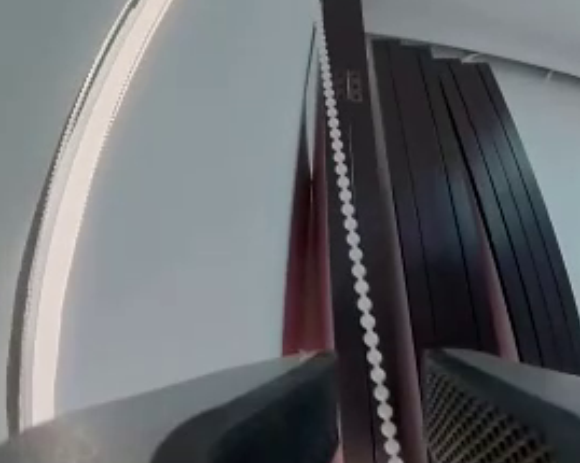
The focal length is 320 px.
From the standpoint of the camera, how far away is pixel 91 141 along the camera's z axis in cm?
32.9

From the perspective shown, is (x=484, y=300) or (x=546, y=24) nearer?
(x=484, y=300)

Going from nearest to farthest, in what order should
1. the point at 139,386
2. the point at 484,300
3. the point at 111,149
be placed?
1. the point at 139,386
2. the point at 111,149
3. the point at 484,300

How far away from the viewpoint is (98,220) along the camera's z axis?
309mm

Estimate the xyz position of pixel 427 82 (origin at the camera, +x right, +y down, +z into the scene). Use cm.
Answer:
(23.7, -26.5, 50.1)

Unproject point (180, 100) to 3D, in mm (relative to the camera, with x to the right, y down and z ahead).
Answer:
(-123, -139, 338)

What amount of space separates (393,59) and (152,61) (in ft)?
1.32

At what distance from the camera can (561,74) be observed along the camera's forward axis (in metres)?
1.46

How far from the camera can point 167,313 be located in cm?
28.7

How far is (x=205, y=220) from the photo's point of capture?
30.7cm

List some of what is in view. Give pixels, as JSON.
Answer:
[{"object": "bead chain", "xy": [365, 296]}]

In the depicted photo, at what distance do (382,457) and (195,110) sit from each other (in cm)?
39.5

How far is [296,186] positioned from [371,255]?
11.5 cm

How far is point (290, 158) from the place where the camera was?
0.34 m

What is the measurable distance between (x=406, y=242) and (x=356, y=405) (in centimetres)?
23.4

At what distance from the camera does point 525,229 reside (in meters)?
0.42

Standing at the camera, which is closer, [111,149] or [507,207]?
[111,149]

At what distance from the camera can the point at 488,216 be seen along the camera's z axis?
1.412ft
